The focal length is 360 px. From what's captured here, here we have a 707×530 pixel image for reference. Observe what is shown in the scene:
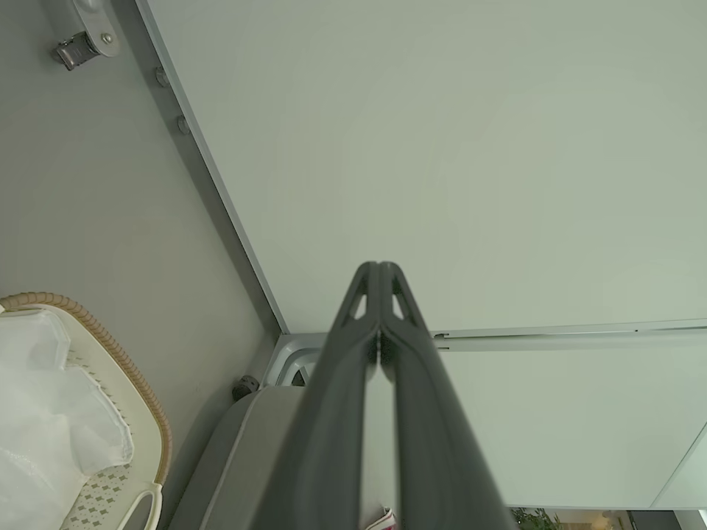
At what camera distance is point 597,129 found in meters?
0.546

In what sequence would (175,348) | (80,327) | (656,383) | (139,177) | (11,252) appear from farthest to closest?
(656,383), (175,348), (139,177), (11,252), (80,327)

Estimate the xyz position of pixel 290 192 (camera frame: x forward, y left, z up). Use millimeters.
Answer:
(716, 123, 145)

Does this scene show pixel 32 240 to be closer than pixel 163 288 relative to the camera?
Yes

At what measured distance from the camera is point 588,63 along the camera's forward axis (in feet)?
1.620

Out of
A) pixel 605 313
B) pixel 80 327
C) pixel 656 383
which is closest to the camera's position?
pixel 80 327

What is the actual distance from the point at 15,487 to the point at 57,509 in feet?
0.198

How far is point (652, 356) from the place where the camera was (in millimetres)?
831

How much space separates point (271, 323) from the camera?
1.059m

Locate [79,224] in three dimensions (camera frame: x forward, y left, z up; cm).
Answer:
(52.1, 39.3, 5.9)

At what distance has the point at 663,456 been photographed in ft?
3.532

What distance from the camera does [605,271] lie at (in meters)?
0.708

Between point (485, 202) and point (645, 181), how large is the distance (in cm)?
26.6

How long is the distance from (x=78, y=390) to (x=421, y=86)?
2.043 feet

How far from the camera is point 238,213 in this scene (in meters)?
0.768

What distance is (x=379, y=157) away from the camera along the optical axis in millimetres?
642

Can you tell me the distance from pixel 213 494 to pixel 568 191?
0.800 meters

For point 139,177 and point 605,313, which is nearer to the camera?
point 139,177

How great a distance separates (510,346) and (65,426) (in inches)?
34.06

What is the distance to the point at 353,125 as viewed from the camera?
61.4 centimetres

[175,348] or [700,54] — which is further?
[175,348]

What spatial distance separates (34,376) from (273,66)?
529 millimetres

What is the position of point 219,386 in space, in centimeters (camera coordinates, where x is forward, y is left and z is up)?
(81.1, 29.3, -26.7)
